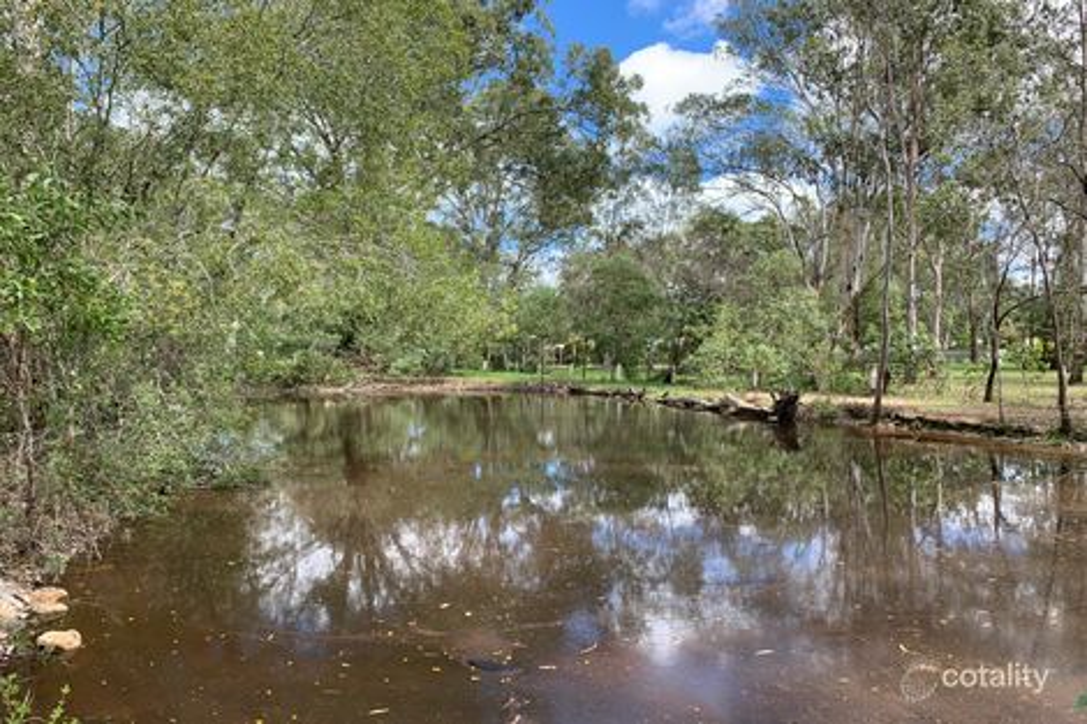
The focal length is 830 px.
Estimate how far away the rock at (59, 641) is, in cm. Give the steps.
Endpoints: (35, 642), (82, 639)
True size ~ 35.6 cm
Apparent size = sqrt((82 - 35)**2 + (642 - 639)**2) = 47 px
Depth = focal length * true size / apparent size = 830 * 35.6 / 47 = 628.7 cm
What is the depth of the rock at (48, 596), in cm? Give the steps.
Endpoints: (27, 596), (68, 593)
True size ~ 35.6 cm
Apparent size = sqrt((68 - 27)**2 + (596 - 593)**2) = 41 px
Depth = focal length * true size / apparent size = 830 * 35.6 / 41 = 720.7 cm
